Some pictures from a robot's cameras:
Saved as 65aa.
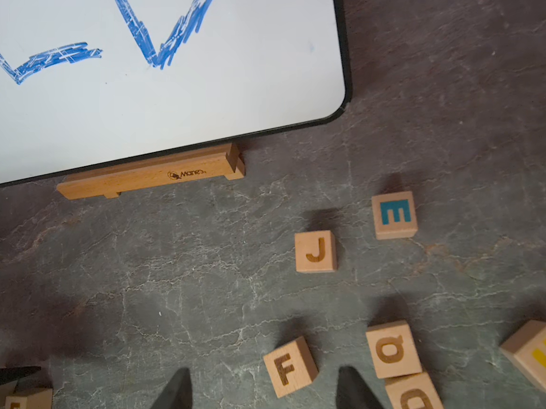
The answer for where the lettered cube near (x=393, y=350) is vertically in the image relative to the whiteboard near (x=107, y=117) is down.
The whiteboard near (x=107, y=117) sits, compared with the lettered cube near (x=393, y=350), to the left in the photo.
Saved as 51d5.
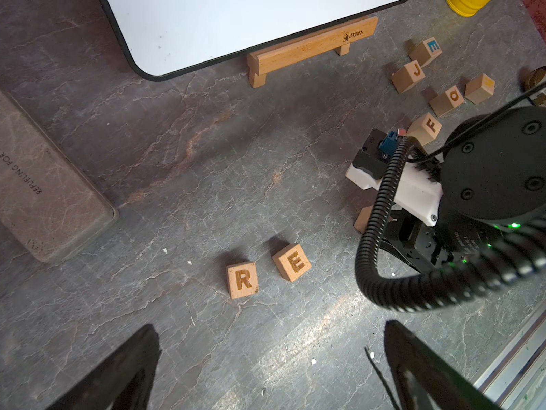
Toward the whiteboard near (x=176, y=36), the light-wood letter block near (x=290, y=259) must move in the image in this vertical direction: up.
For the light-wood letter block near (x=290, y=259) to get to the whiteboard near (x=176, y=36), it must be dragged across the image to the left.
